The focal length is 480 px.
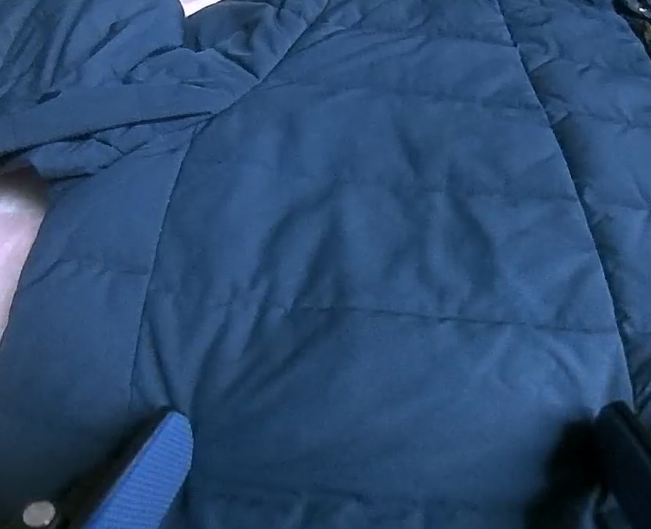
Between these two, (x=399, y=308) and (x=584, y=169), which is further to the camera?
(x=584, y=169)

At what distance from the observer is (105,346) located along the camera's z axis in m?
0.13

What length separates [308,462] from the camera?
10.8cm

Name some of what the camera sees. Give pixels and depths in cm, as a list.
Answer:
- large dark blue quilted jacket (379, 230): 15.2 cm

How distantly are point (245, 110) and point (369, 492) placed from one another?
0.15m

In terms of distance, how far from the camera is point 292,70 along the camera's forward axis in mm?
210

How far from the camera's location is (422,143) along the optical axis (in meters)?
0.18

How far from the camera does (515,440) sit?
4.11 inches

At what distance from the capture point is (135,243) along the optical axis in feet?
0.50

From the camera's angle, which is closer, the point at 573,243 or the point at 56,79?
the point at 573,243

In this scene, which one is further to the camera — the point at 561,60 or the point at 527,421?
the point at 561,60

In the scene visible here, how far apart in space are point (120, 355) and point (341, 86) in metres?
0.14

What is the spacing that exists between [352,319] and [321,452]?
0.127ft

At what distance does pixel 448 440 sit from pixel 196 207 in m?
0.11

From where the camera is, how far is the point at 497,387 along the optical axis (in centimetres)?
11.4

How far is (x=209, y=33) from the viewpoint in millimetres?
233

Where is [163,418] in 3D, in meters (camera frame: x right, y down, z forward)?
(-0.038, 0.035, 0.104)

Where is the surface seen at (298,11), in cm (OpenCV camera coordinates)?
(-1.9, -13.7, 23.8)
